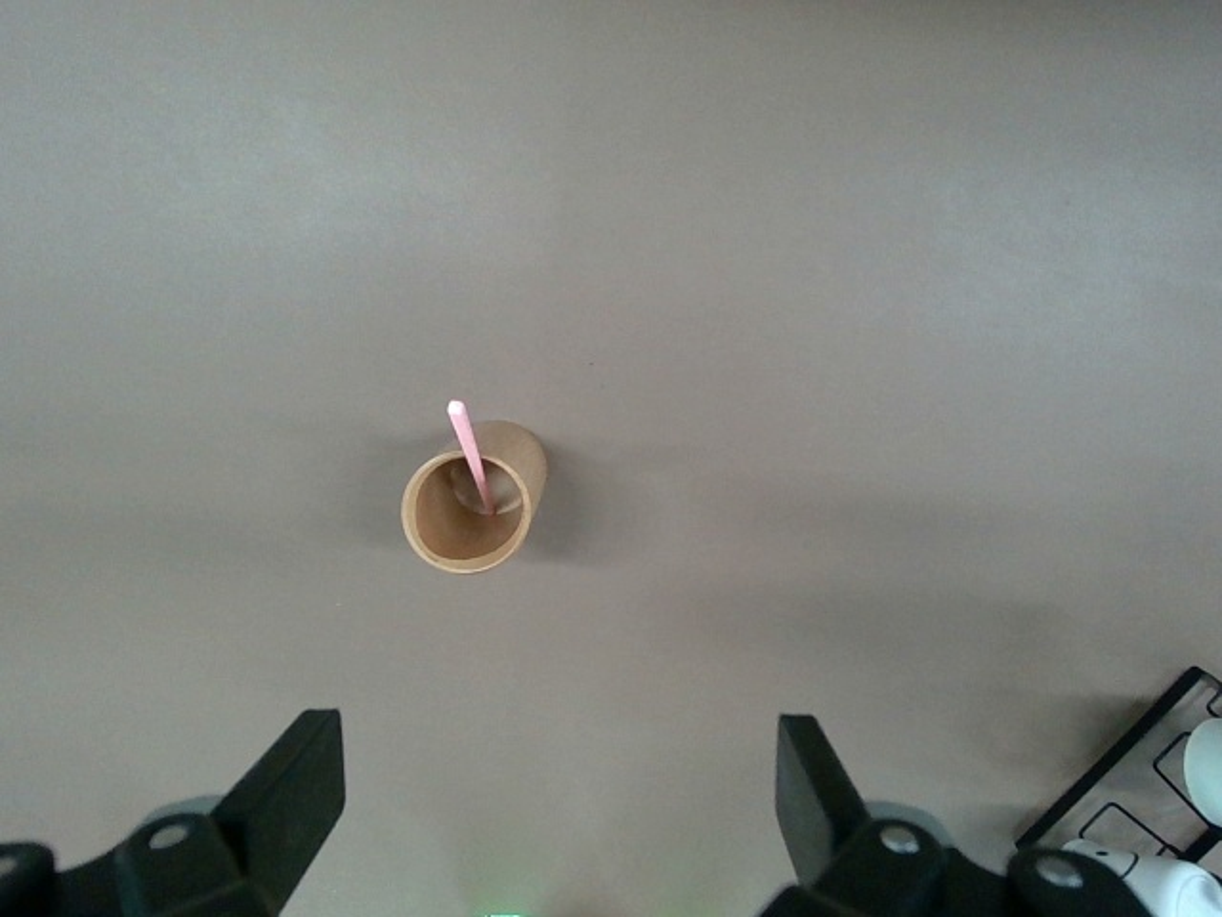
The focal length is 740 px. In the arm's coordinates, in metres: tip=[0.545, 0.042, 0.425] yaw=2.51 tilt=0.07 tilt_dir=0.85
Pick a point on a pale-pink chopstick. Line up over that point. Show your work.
Pale-pink chopstick: at (455, 409)
Spot straight below the gripper: (600, 440)
Error right in the image ≈ -0.068 m
Error up in the image ≈ 0.048 m
Image right, in the arm's axes = (cos(yaw), sin(yaw)) = (cos(2.51), sin(2.51)) = (-0.807, 0.590)
Image up, in the arm's axes = (-sin(yaw), cos(yaw)) = (-0.590, -0.807)
Move = error right × image right + error up × image up = -0.068 × (-0.807, 0.590) + 0.048 × (-0.590, -0.807) = (0.027, -0.079) m
Target = tip + move = (0.545, 0.042) + (0.027, -0.079) = (0.572, -0.037) m
Distance to move = √(0.027² + (-0.079)²) = 0.083 m
Lined up to begin with (within 0.02 m)? 0.083 ≥ 0.02, so no
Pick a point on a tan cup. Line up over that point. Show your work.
Tan cup: at (447, 530)
Spot straight below the gripper: (600, 440)
Error right in the image ≈ -0.105 m
Error up in the image ≈ -0.051 m
Image right, in the arm's axes = (cos(yaw), sin(yaw)) = (cos(2.51), sin(2.51)) = (-0.807, 0.590)
Image up, in the arm's axes = (-sin(yaw), cos(yaw)) = (-0.590, -0.807)
Move = error right × image right + error up × image up = -0.105 × (-0.807, 0.590) + (-0.051) × (-0.590, -0.807) = (0.115, -0.021) m
Target = tip + move = (0.545, 0.042) + (0.115, -0.021) = (0.660, 0.021) m
Distance to move = √(0.115² + (-0.021)²) = 0.117 m
Lined up to begin with (within 0.02 m)? 0.117 ≥ 0.02, so no
